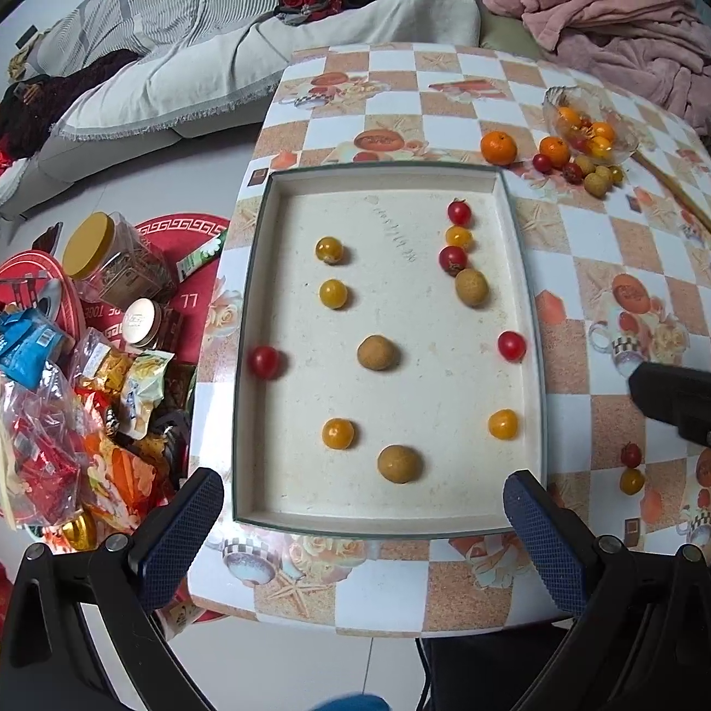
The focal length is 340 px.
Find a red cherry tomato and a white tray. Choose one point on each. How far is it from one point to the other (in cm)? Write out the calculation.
Red cherry tomato: at (262, 359), depth ≈ 23.8 cm
White tray: at (435, 403), depth ≈ 23.8 cm
Difference across the image ≈ 12.9 cm
Depth difference = 23.8 − 23.8 = 0.0 cm
Total distance = √(difference across the image² + depth difference²) = √(12.9² + 0.0²) = 12.9 cm
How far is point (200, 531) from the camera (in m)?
0.086
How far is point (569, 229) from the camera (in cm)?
26.0
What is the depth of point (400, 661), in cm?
67.1
